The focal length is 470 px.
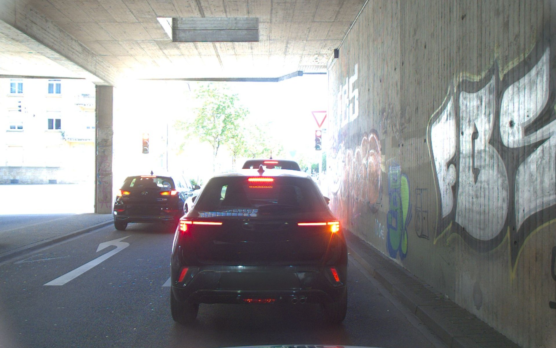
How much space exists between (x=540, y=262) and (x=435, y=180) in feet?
7.84

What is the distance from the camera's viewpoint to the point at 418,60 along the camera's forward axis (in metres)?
6.73

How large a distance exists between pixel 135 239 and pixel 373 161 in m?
5.49

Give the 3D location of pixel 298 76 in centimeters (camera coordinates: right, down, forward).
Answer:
(57, -321, 1658)

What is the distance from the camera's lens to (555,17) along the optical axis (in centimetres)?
357

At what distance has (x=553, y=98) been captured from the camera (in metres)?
3.60

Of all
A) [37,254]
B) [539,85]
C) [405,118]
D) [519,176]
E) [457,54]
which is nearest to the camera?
[539,85]

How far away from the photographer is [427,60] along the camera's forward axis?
20.6 feet

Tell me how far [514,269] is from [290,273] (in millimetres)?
1991

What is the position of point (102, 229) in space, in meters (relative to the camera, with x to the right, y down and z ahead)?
(-4.63, 1.44, 12.02)

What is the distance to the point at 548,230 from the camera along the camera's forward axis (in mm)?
3631

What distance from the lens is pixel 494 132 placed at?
178 inches

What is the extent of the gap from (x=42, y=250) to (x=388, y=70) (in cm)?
717

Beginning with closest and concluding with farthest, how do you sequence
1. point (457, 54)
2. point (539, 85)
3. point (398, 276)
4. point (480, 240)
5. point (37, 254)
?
point (539, 85) → point (480, 240) → point (457, 54) → point (398, 276) → point (37, 254)

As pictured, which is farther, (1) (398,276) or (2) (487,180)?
(1) (398,276)

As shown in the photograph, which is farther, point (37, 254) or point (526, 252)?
point (37, 254)

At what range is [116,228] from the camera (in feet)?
40.3

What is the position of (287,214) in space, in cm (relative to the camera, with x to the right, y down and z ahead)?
(4, 39, 434)

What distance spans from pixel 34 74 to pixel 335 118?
1082 cm

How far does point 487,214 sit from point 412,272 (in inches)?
93.6

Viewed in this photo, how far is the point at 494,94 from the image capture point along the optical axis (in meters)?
4.54

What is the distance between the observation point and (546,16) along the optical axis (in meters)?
3.71

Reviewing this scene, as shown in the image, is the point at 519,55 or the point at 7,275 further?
the point at 7,275
